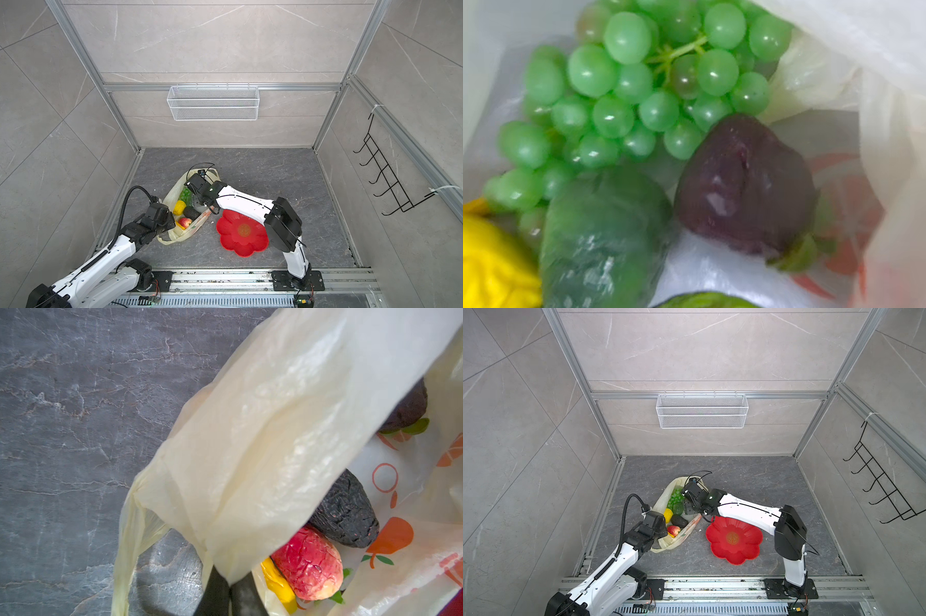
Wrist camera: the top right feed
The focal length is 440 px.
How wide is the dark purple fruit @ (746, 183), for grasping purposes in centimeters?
approx. 5 centimetres
